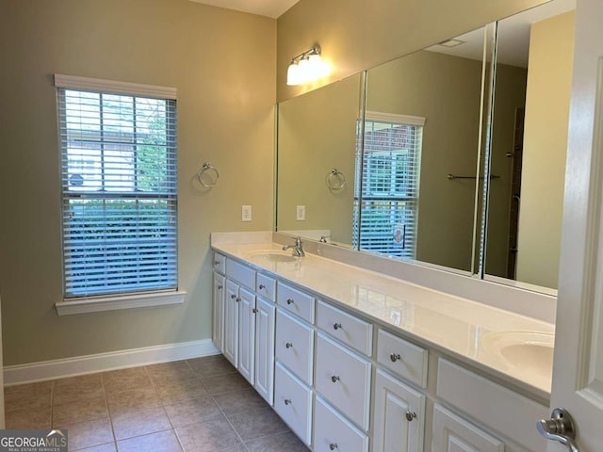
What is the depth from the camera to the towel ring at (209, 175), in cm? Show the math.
Edge pixels: (214, 166), (201, 186)
True size across the view ≈ 17.2 cm
Size in the image = √((214 - 201)² + (186 - 166)²) = 24 px
Focal length ≈ 440 px
Depth = focal length × true size / size in the image = 440 × 17.2 / 24 = 315.3 cm
